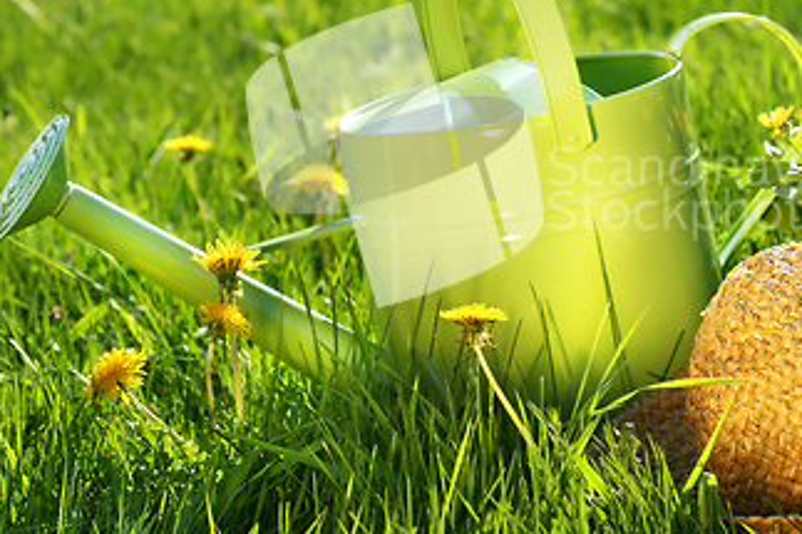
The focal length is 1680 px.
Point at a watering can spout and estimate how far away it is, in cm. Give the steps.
Pixel: (165, 259)
Opposite edges: (16, 175), (358, 363)
Size in the image = √((358 − 16)² + (363 − 175)²) = 390 px
Physical size ≈ 18.9 cm
Distance = focal length × physical size / size in the image = 1680 × 18.9 / 390 = 81.4 cm
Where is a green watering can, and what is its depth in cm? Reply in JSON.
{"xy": [537, 199], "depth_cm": 78.5}
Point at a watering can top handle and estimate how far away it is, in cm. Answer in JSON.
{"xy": [525, 6], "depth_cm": 74.5}
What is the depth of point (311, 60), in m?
0.867
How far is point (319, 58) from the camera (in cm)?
87.1
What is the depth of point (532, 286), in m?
0.799
